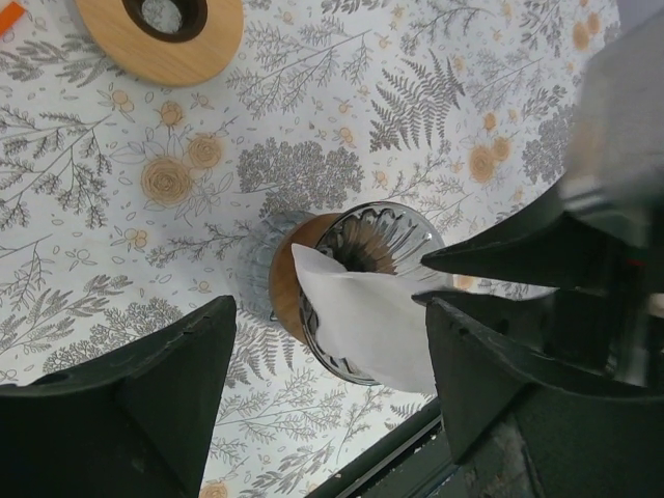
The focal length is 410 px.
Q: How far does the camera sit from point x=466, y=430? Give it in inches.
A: 4.0 inches
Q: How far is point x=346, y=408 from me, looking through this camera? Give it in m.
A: 0.426 meters
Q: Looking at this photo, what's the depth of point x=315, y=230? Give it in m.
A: 0.273 meters
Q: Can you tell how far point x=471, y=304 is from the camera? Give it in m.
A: 0.179 meters
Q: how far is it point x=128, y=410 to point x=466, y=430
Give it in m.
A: 0.079 meters
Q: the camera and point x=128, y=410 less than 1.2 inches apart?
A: no
